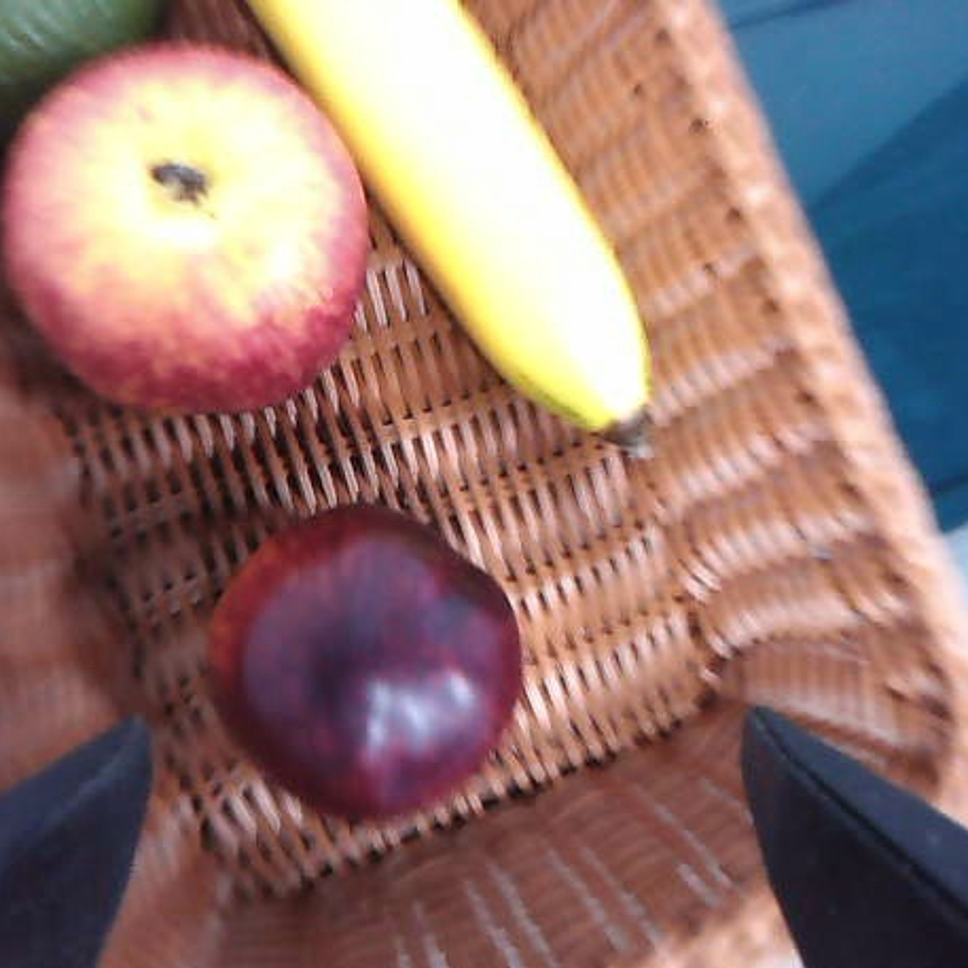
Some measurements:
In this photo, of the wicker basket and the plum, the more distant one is the wicker basket.
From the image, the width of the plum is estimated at 2.3 in.
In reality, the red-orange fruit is 2.7 in wide.
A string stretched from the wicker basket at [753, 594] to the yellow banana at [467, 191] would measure 4.5 in.
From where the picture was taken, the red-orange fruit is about 6.8 in away.
